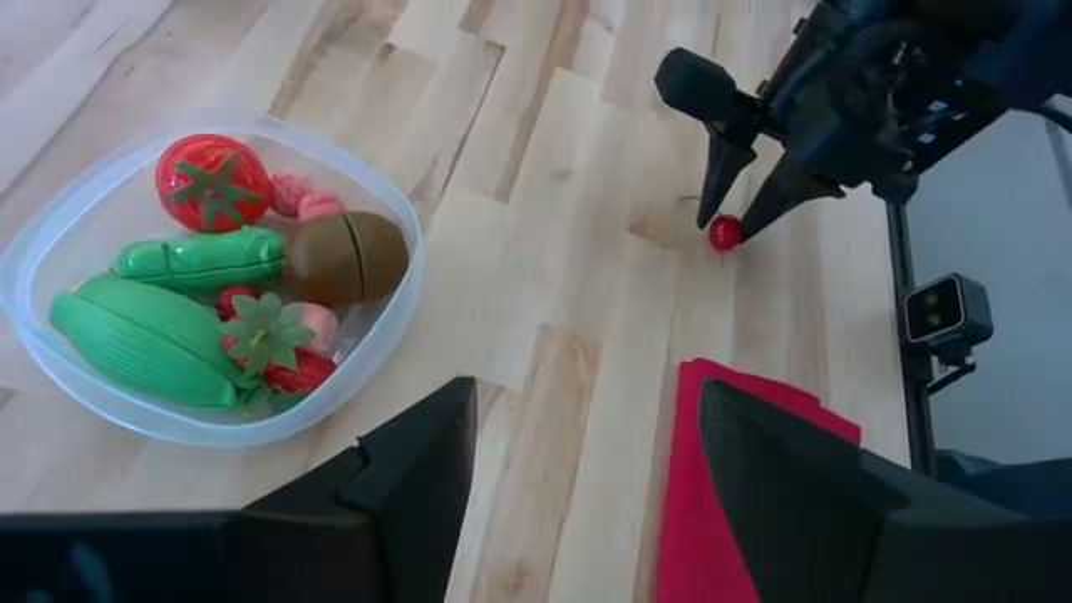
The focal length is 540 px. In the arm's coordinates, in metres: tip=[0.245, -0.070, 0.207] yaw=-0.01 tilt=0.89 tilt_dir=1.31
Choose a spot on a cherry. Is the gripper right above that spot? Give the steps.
Cherry: pixel (724, 233)
Going straight down, the gripper lands at: (441, 530)
Offset right in the image ≈ 0.198 m
Offset up in the image ≈ 0.220 m
Image right, in the arm's axes = (cos(yaw), sin(yaw)) = (cos(-0.01), sin(-0.01)) = (1.000, -0.010)
Image up, in the arm's axes = (-sin(yaw), cos(yaw)) = (0.010, 1.000)
Move = offset right × image right + offset up × image up = 0.198 × (1.000, -0.010) + 0.220 × (0.010, 1.000) = (0.200, 0.218) m
Target = tip + move = (0.245, -0.070) + (0.200, 0.218) = (0.445, 0.148) m
Distance to move = √(0.200² + 0.218²) = 0.296 m
Lined up (within 0.02 m)? 0.296 ≥ 0.02, so no
